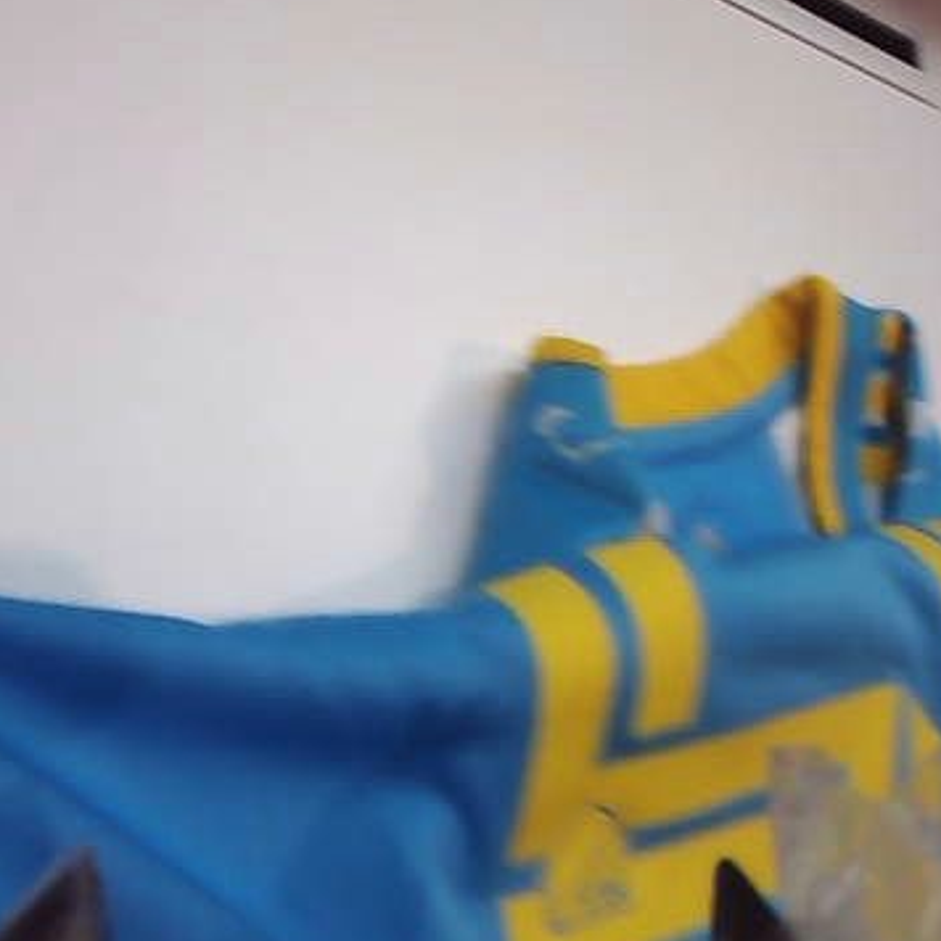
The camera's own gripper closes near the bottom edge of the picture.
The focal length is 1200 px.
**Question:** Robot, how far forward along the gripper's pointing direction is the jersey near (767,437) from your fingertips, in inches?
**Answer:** 8.1 in

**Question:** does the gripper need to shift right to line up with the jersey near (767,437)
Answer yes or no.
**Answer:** Yes

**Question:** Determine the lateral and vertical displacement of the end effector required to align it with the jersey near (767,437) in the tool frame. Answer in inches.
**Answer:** Right 2.8 in and down 2.9 in

